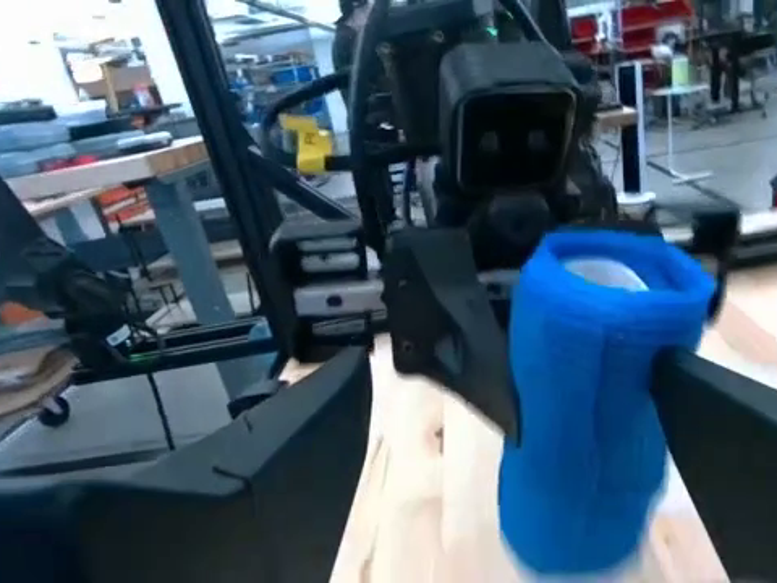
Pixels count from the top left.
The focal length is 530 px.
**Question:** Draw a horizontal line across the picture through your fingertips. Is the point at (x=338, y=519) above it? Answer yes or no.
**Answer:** No.

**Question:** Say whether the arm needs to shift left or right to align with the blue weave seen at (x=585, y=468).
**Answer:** Right.

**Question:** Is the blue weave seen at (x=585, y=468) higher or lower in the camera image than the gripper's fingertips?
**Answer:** Lower.

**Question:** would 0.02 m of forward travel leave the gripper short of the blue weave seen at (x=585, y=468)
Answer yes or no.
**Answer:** No.

